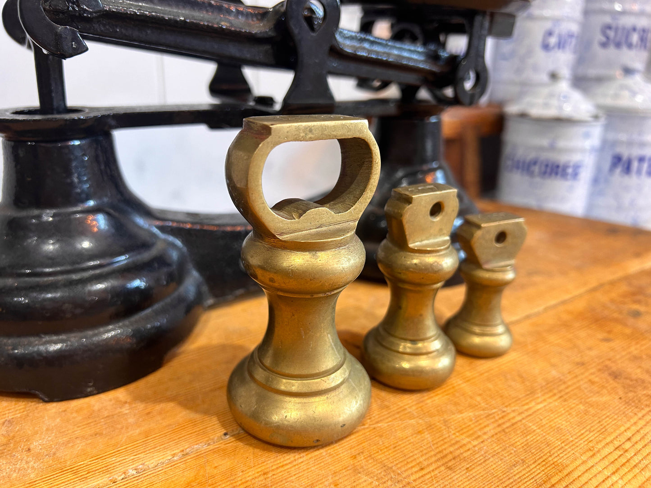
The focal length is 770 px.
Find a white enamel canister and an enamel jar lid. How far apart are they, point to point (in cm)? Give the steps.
White enamel canister: at (549, 150), depth ≈ 74.8 cm
Enamel jar lid: at (556, 104), depth ≈ 72.6 cm
Difference across the image ≈ 4.1 cm
Depth difference = 74.8 - 72.6 = 2.2 cm
Straight-line distance = sqrt(difference across the image^2 + depth difference^2) = sqrt(4.1^2 + 2.2^2) = 4.7 cm
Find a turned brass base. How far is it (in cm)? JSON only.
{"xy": [298, 403], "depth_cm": 37.4}
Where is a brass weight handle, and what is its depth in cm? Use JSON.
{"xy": [293, 209], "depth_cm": 36.5}
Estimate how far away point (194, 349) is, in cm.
44.5
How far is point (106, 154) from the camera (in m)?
0.423
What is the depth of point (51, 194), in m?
0.404
